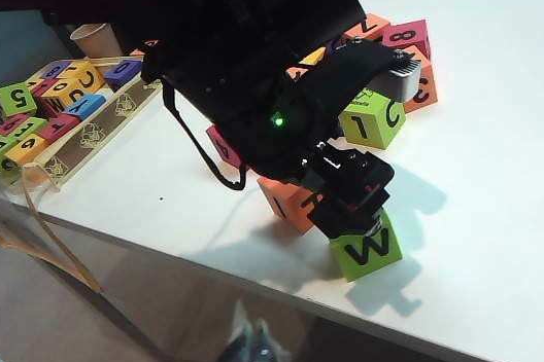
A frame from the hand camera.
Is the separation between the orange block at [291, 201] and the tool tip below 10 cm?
No

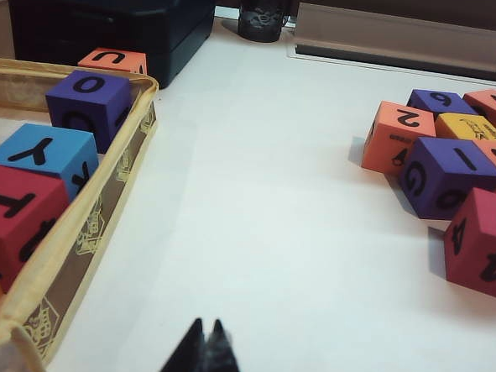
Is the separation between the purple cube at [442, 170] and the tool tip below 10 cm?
No

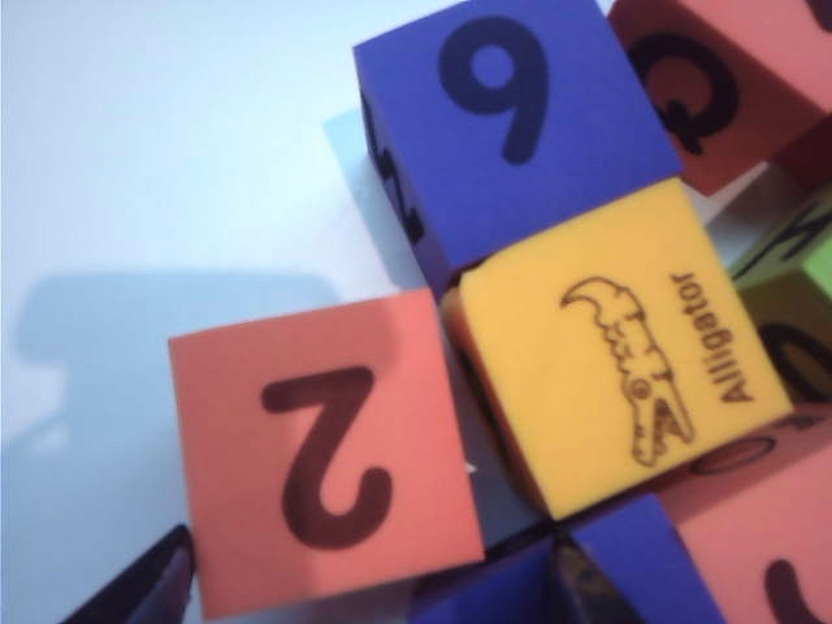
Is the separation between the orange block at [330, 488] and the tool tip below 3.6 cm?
Yes

